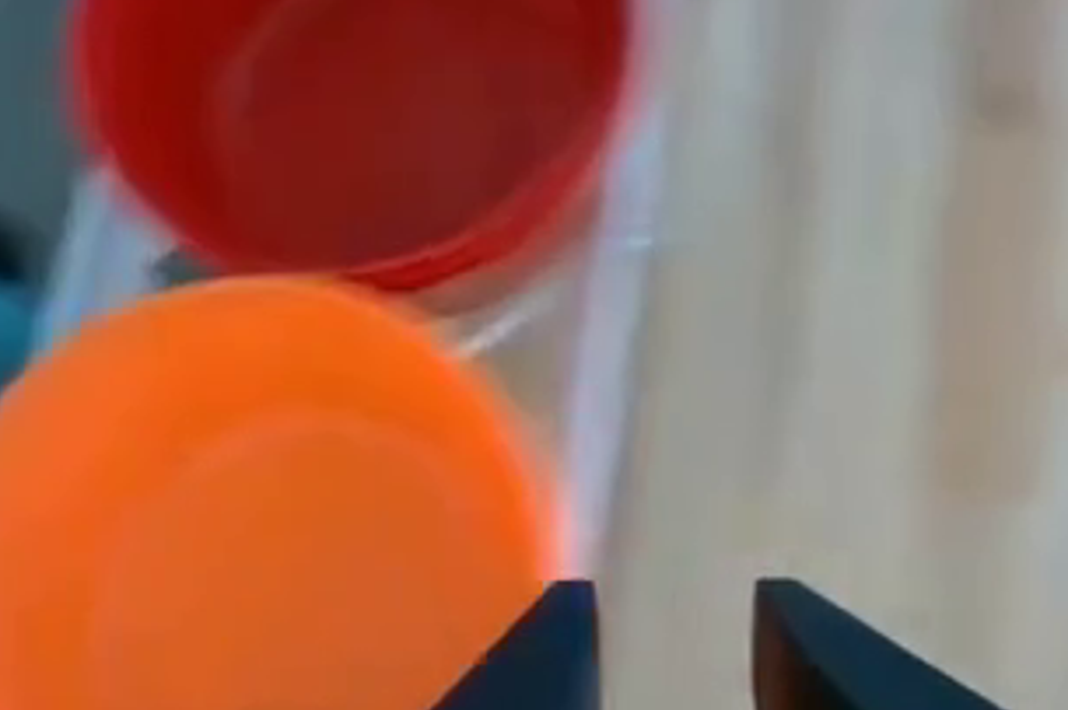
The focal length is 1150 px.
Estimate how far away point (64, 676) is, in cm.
22.4
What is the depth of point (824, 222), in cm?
42.0
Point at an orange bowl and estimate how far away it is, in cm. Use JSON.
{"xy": [208, 582], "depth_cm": 23.5}
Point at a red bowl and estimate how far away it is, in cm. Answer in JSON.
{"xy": [355, 54], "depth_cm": 28.0}
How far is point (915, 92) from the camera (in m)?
0.429
